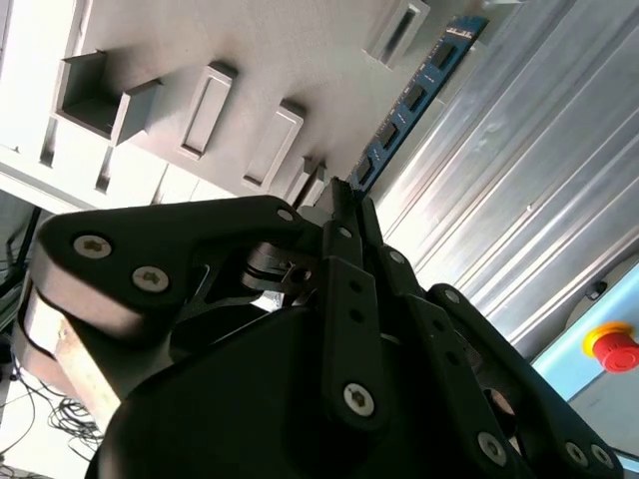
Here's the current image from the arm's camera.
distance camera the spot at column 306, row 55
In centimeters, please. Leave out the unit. 23
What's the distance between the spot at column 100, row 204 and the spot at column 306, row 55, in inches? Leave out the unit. 7
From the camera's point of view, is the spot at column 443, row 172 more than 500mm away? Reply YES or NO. NO
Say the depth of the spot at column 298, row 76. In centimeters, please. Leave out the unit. 24
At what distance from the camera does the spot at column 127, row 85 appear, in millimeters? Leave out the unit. 244
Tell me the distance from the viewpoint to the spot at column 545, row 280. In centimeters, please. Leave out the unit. 32
